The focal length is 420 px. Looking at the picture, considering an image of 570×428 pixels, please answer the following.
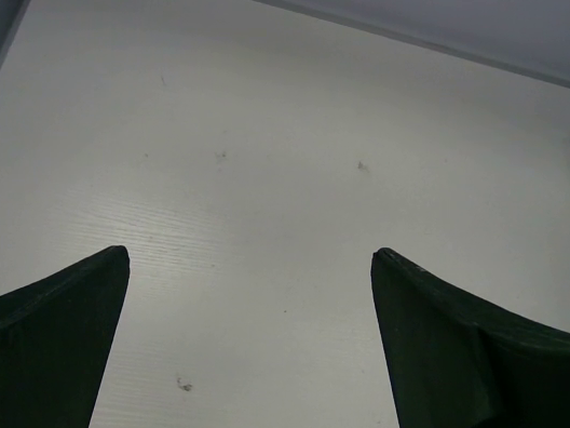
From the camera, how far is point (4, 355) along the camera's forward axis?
3.01 inches

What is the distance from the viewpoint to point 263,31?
630 mm

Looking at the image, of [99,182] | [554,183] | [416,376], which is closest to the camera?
[416,376]

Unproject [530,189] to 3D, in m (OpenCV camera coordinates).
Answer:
(0.374, -0.037, 0.659)

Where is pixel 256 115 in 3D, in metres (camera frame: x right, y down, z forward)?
(-0.039, -0.134, 0.570)

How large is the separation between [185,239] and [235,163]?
0.120 metres

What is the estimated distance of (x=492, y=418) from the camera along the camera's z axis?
2.84 inches

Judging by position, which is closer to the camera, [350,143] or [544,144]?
[350,143]

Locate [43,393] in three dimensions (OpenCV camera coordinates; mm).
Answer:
(-54, 40, 91)

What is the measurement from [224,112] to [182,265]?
0.214 meters

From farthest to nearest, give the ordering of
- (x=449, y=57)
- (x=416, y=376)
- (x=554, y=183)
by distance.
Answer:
(x=449, y=57) > (x=554, y=183) > (x=416, y=376)

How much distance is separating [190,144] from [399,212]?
0.291 m

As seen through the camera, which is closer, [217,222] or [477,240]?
[217,222]

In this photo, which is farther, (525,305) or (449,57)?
(449,57)

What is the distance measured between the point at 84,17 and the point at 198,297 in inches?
16.17

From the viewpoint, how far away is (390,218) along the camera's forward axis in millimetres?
569

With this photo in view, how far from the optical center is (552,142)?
2.336 ft

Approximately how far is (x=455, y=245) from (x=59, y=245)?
1.613 feet

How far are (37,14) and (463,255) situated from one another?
25.77 inches

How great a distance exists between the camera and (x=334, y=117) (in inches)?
23.85

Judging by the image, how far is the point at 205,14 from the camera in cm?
61.1

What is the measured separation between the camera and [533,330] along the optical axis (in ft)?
0.269

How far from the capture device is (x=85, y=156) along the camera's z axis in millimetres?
483
